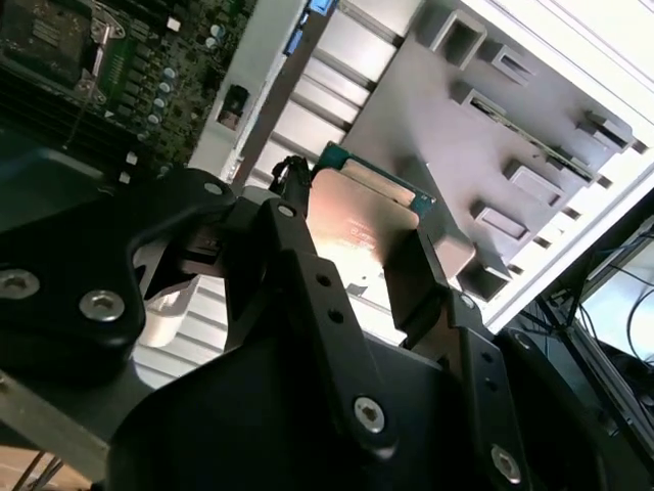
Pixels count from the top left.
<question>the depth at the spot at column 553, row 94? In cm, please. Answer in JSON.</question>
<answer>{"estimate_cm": 33.4}</answer>
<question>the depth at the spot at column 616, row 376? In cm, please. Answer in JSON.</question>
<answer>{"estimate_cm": 115.7}</answer>
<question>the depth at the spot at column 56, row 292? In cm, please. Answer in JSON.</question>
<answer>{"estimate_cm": 6.4}</answer>
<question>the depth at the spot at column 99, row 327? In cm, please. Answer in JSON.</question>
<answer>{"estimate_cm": 6.3}</answer>
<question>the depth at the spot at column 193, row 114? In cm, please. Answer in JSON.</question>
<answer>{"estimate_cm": 33.3}</answer>
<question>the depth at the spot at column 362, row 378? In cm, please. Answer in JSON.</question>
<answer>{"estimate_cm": 7.0}</answer>
